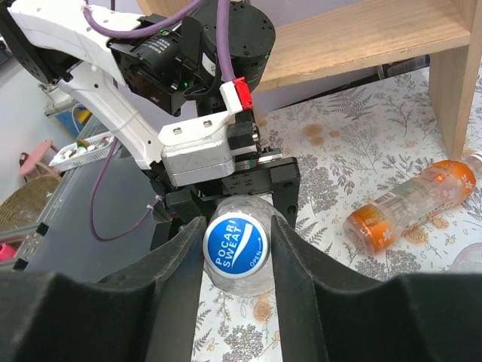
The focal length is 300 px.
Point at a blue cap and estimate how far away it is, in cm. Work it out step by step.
Pixel: (235, 244)
Opposite edges: (236, 213), (236, 278)
Span in pixels = 278 - 213 = 65 px
Physical span ~ 2.8 cm
Depth = focal length * physical span / span in pixels = 300 * 2.8 / 65 = 12.9 cm
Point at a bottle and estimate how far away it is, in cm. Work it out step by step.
Pixel: (440, 188)
Opposite edges: (407, 181), (428, 217)
Span in pixels = sqrt((428 - 407)**2 + (217 - 181)**2) = 42 px
Physical span ~ 5.6 cm
Depth = focal length * physical span / span in pixels = 300 * 5.6 / 42 = 40.0 cm
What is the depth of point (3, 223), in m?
1.237
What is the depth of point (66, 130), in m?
2.620
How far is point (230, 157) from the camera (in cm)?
18.2
